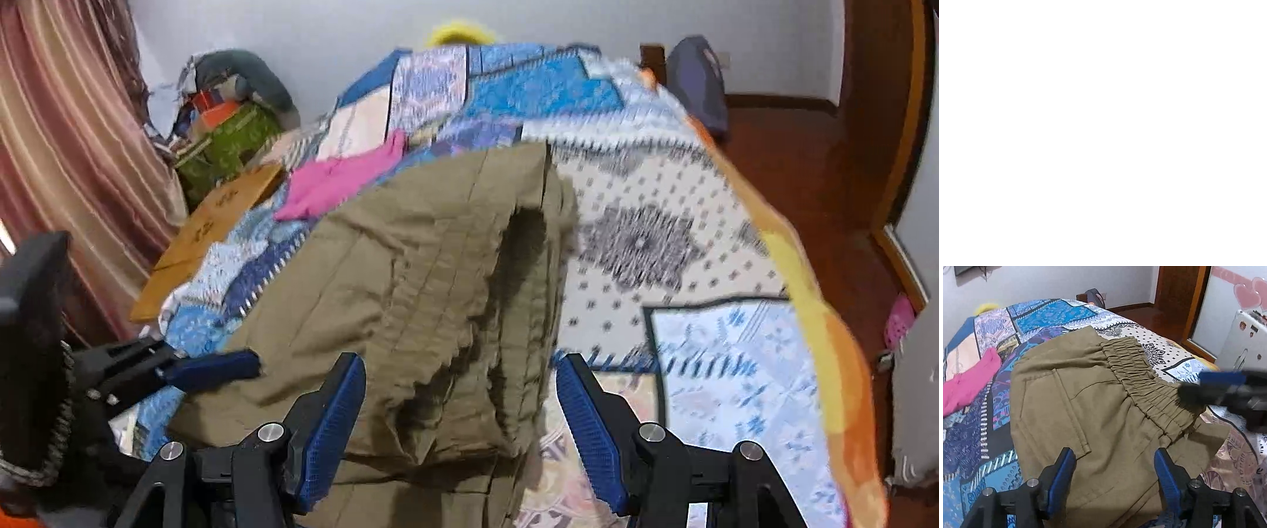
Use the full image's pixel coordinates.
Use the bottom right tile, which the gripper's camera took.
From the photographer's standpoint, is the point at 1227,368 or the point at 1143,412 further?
the point at 1227,368

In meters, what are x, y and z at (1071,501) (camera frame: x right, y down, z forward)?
(-0.024, 0.072, 0.095)

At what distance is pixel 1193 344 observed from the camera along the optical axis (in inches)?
49.90

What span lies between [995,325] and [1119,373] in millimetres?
625

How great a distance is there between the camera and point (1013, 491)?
0.067m

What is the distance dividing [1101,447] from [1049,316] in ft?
1.779

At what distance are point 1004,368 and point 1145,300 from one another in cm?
241.7

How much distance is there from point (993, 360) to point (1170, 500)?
0.510 meters

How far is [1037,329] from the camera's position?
1.323 feet

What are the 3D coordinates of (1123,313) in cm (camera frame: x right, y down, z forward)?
(22.1, -109.5, 191.9)

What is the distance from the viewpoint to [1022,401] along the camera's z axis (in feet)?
0.540

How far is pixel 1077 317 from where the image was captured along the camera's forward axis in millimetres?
494

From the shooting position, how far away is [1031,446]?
12.9 cm

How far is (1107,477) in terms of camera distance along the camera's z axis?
0.110 metres

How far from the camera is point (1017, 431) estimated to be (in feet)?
0.464

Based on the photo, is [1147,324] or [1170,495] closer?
[1170,495]

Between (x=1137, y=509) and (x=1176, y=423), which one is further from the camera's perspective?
(x=1176, y=423)

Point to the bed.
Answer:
(967, 430)
